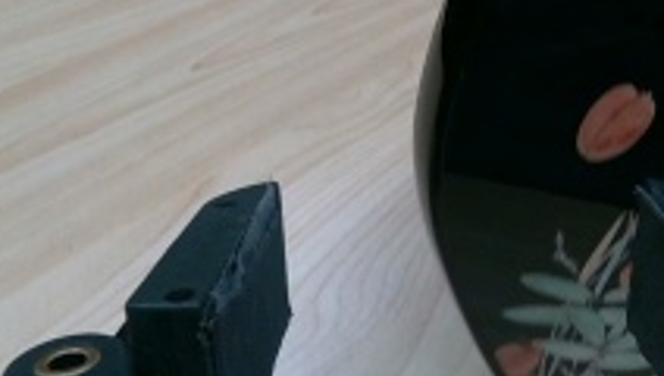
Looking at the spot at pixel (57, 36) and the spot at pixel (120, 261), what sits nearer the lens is the spot at pixel (120, 261).
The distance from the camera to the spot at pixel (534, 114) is 13.3 cm.
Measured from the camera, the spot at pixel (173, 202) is 26.6 cm away.
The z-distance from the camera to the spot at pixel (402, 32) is 35.4 cm.
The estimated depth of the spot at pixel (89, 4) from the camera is 36.2 cm.
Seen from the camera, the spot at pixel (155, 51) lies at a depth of 33.5 cm.
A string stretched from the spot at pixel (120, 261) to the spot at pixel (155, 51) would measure 12.7 cm.
